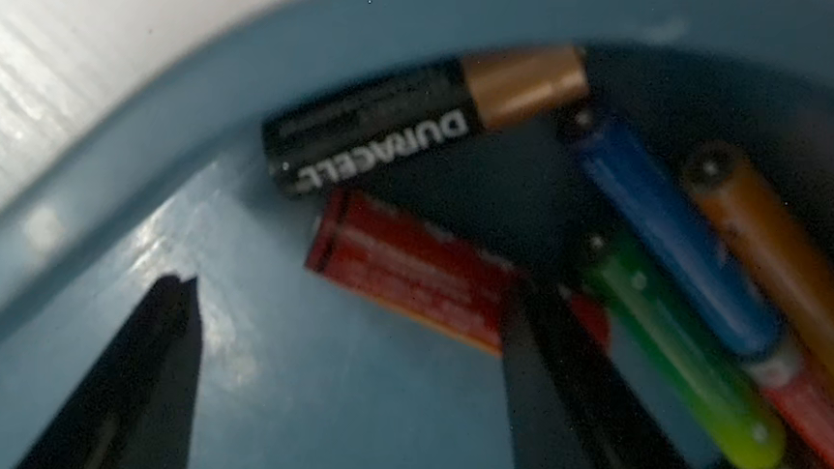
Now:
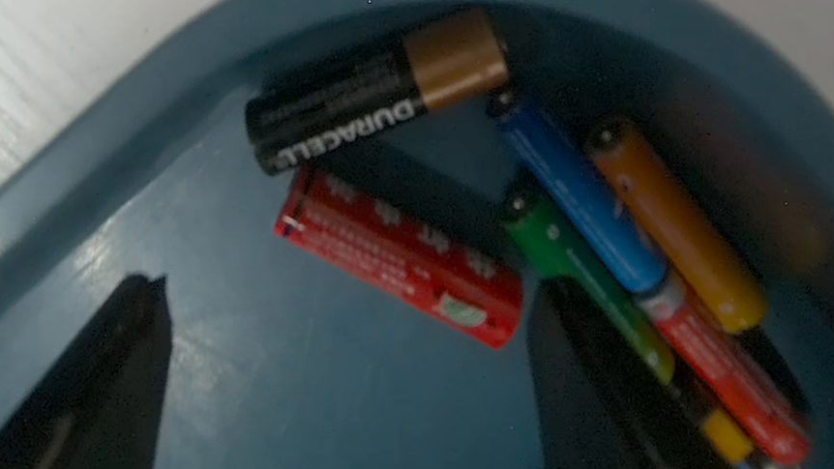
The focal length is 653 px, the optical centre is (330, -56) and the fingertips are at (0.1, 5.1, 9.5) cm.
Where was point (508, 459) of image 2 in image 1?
out of view
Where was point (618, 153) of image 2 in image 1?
[725, 190]
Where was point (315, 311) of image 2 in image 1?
[350, 353]
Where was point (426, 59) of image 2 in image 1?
[484, 67]
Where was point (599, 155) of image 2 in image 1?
[700, 191]
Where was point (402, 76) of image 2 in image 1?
[452, 86]
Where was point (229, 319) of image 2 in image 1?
[252, 361]
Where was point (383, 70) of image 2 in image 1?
[429, 76]
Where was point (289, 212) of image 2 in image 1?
[320, 242]
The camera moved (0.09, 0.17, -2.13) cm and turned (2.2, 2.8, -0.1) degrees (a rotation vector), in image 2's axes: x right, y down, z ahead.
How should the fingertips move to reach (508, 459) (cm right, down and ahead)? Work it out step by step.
Match in image 1: out of view, so can't triangulate
Depth by eye ≈ 13.5 cm
Right of the camera ≈ 3.7 cm
Down from the camera ≈ 10.0 cm
From the fingertips = (right, down, depth) − fingertips = (3.7, 10.0, 13.5) − (0.1, 5.1, 9.5) = (3.6, 4.9, 4.0) cm
Is that point where the fingertips would close? no
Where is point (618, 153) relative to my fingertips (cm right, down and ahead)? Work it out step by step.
Match in image 1: (725, 190)
Lens distortion: small
With the camera's turn undone = (725, 190) rotated by (-2.2, -2.8, 0.1) degrees = (688, 212)
Shift in x = 688 − 618 = 70 px
Pixels from centre = 688 − 330 = 358 px
Depth = (focal length × move right − pixels from centre × move ahead) / shift = (653 × 0.09 − 358 × (-2.13)) / 70 = (58.77 − (-762.54)) / 70 = 821.31 / 70 = 11.7 cm
Right of the camera ≈ 5.2 cm
Down from the camera ≈ 3.5 cm
From the fingertips = (right, down, depth) − fingertips = (5.2, 3.5, 11.7) − (0.1, 5.1, 9.5) = (5.1, -1.6, 2.2) cm
Is that point where the fingertips would close? no
